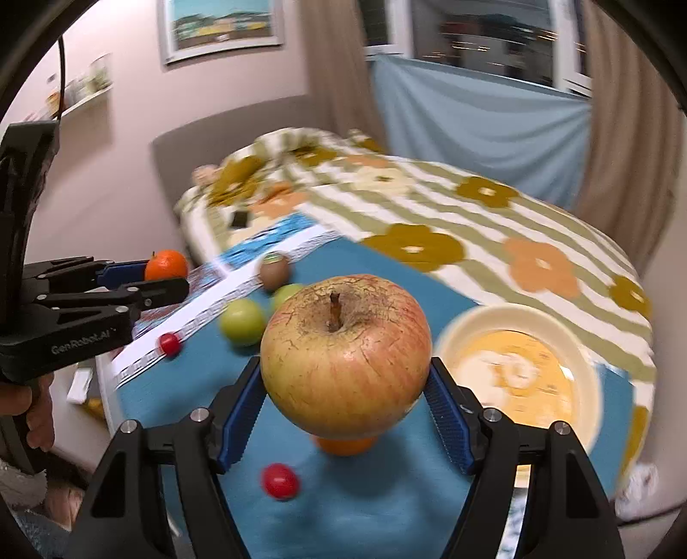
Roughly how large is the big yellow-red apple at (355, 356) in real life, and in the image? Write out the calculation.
Actual size ≈ 6.3 cm
Edge pixels: (261, 370), (432, 346)
Size in pixels = √((432 - 261)² + (370 - 346)²) = 173 px
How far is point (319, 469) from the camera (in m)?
0.190
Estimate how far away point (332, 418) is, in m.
0.078
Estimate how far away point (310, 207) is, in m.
0.953
